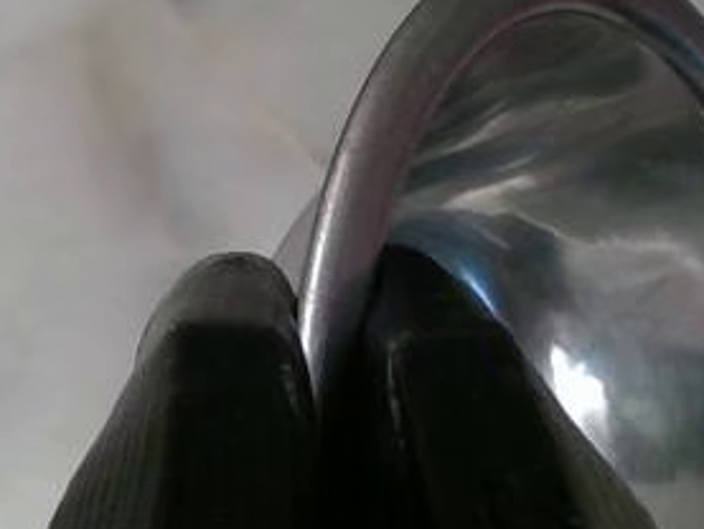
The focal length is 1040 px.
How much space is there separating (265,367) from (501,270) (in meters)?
0.101

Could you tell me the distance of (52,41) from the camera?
70.8cm

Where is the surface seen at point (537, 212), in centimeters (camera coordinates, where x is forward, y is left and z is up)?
(16.3, -2.8, 0.8)

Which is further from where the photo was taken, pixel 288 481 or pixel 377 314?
pixel 377 314

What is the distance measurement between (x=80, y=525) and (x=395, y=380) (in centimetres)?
2.3

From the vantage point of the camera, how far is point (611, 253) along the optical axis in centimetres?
17.1

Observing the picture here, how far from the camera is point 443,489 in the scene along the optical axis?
0.213 ft

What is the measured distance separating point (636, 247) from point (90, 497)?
12.5 cm

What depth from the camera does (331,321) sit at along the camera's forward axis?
81 mm

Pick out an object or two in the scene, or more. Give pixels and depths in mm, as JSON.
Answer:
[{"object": "steel bowl", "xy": [634, 370], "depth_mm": 177}]

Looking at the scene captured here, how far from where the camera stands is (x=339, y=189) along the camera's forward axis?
85 mm

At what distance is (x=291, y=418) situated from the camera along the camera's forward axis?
0.065 metres

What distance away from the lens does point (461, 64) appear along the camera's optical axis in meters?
0.100

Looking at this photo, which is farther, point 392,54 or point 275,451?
point 392,54

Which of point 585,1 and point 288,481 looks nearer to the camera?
point 288,481

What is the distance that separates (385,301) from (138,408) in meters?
0.024

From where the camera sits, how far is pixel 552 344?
0.173 m

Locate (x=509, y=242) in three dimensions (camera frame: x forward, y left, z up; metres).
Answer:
(0.164, -0.024, 0.003)
